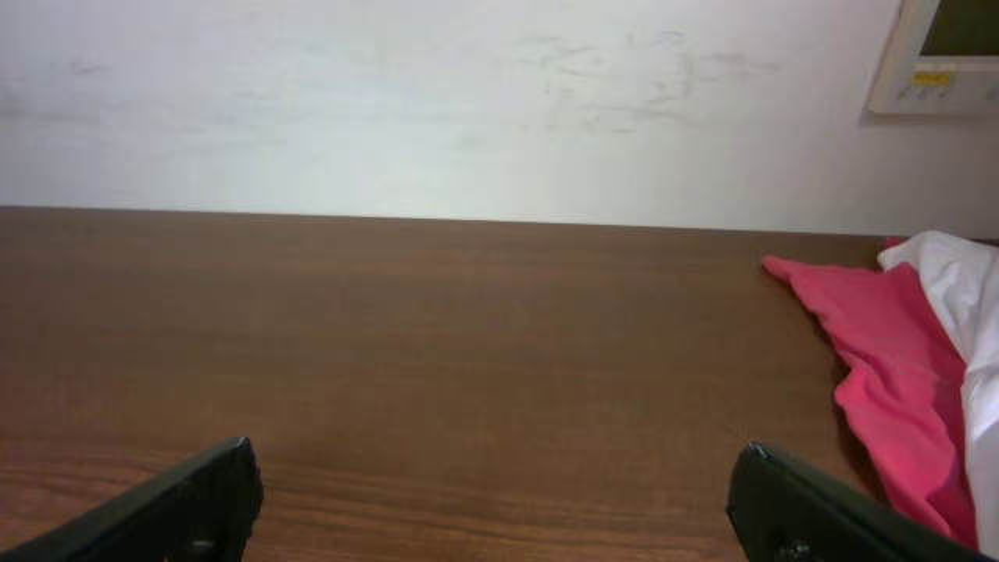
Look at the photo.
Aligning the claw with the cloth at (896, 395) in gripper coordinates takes 27.6 cm right and 14.5 cm down.
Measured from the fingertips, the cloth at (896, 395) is 37.6 cm away.
